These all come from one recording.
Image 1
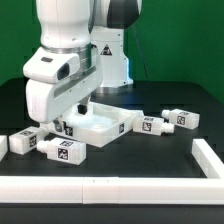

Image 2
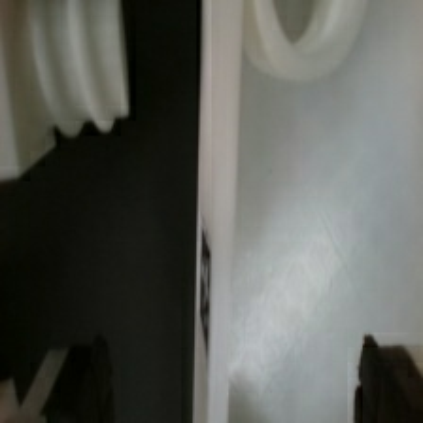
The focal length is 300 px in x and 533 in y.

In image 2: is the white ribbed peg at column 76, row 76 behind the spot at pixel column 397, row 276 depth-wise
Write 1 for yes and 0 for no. 0
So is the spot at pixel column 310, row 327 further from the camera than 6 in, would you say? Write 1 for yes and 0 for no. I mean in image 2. 0
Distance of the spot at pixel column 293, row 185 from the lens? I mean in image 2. around 4.7 in
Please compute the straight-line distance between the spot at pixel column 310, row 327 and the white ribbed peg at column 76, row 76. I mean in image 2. around 4.1 in
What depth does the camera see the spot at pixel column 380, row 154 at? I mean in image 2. around 4.9 in
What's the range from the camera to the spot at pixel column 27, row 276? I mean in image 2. around 4.2 in
